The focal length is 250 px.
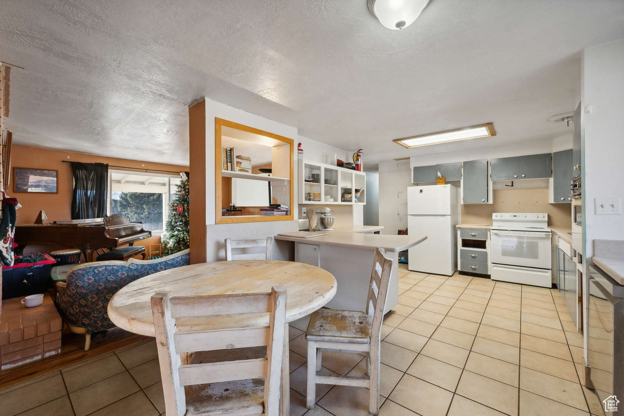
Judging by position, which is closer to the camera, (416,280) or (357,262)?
(357,262)

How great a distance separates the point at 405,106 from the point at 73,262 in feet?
16.8

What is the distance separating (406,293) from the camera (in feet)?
11.8

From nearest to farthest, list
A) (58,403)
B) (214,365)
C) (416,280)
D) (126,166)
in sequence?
(214,365) → (58,403) → (416,280) → (126,166)

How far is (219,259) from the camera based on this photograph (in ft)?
8.39

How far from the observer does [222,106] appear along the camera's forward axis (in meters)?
2.61

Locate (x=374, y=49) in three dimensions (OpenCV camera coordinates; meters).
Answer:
(0.43, -1.09, 1.73)

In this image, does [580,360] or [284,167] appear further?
[284,167]

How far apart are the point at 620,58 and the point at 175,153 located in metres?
5.82

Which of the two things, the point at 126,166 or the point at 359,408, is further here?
the point at 126,166

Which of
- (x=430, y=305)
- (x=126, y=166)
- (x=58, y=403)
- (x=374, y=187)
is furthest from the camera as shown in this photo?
(x=374, y=187)

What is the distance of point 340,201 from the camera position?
413 centimetres

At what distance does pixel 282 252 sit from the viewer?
3312 mm

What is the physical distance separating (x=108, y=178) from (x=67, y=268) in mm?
2764

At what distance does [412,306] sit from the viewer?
3.12 meters

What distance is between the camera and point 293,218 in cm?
341

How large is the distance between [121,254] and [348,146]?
4151 millimetres

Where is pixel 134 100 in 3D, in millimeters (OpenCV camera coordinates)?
(-1794, -1089, 2537)

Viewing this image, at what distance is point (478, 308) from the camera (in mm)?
3041

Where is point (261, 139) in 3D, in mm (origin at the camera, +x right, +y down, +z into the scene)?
(-635, -858, 3158)

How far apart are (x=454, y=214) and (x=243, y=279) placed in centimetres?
442

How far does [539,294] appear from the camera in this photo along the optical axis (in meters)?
3.50

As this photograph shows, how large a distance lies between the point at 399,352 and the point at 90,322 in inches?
105
